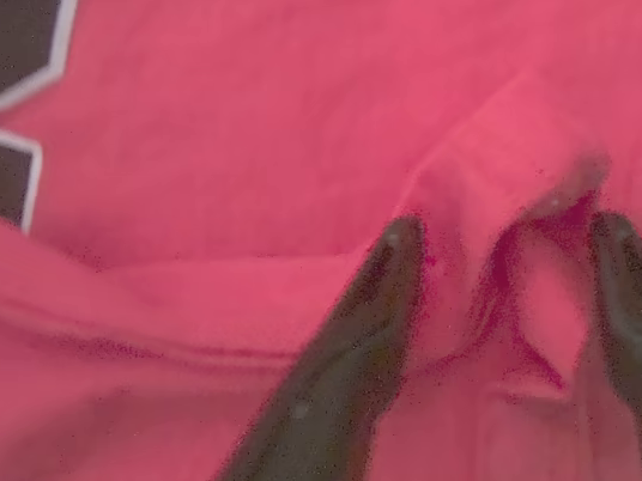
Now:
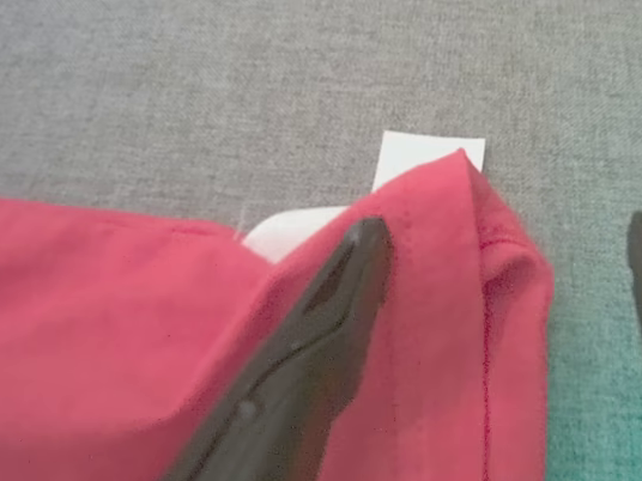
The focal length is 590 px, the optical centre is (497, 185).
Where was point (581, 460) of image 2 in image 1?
out of view
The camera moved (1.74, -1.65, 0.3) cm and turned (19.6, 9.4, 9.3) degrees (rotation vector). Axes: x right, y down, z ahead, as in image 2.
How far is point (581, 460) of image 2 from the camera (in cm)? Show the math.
Match in image 1: out of view, so can't triangulate
Estimated depth ≈ 11.3 cm
